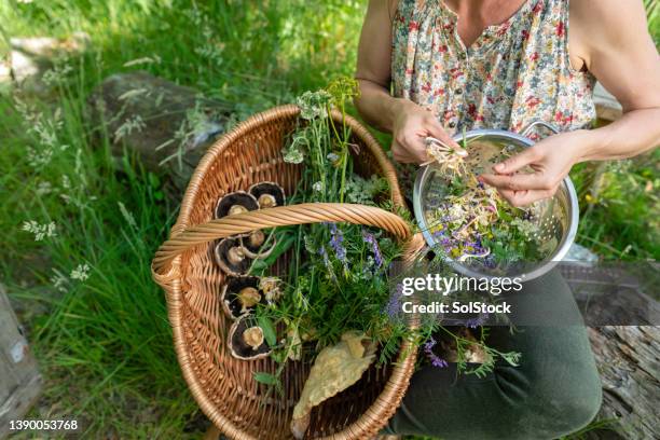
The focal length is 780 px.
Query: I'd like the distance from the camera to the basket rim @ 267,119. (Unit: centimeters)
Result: approximately 125.6 cm
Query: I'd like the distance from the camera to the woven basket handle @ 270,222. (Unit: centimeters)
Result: approximately 99.0 cm
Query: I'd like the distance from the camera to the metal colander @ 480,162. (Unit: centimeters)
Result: approximately 122.0 cm
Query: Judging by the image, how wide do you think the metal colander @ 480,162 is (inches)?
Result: approximately 9.7 in
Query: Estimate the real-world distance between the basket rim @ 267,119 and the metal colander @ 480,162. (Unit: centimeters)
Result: approximately 34.5 cm
